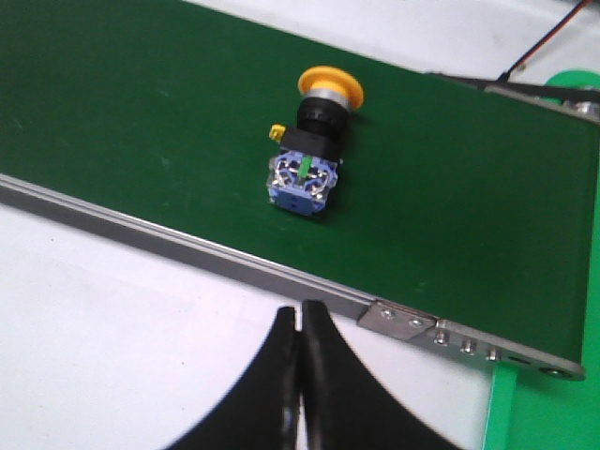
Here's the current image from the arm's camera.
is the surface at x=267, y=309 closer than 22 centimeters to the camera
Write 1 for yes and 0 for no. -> 0
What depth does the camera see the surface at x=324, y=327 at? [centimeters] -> 9.8 centimeters or so.
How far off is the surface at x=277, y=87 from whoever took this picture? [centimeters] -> About 28.9 centimeters.
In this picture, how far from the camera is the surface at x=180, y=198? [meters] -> 0.261 meters from the camera.
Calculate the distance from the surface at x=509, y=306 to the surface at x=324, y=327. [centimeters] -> ~18.8 centimeters
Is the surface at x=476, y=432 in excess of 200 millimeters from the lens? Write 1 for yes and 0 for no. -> 1
